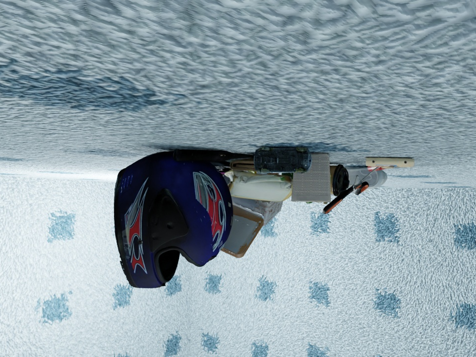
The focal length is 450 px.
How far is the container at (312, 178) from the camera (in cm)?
105.1
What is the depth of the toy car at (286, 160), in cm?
93.3
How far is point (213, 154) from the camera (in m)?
1.00
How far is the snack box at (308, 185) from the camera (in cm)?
123.1
